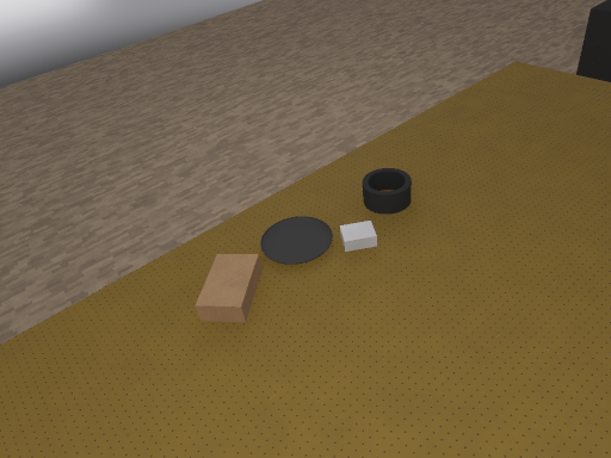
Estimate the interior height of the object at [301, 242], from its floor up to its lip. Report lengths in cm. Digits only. 0.8
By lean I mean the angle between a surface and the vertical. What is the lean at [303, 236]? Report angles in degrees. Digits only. 90
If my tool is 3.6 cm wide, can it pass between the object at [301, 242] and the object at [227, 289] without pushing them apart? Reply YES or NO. NO.
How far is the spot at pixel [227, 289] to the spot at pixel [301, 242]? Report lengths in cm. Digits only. 19.5
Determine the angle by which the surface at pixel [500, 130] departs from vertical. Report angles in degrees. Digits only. 90
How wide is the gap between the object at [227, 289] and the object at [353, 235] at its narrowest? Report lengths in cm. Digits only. 15.9
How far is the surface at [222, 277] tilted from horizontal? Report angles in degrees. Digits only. 0
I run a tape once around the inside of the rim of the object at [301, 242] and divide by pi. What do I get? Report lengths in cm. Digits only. 14.0
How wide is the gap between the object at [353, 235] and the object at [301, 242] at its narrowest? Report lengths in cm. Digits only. 1.5
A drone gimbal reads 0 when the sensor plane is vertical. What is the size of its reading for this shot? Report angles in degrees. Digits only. 38
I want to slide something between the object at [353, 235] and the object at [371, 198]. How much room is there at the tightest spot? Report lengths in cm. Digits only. 5.7
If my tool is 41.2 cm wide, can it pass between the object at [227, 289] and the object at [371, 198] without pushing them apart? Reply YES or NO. NO.
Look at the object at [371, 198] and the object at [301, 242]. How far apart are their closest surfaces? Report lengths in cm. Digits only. 10.0
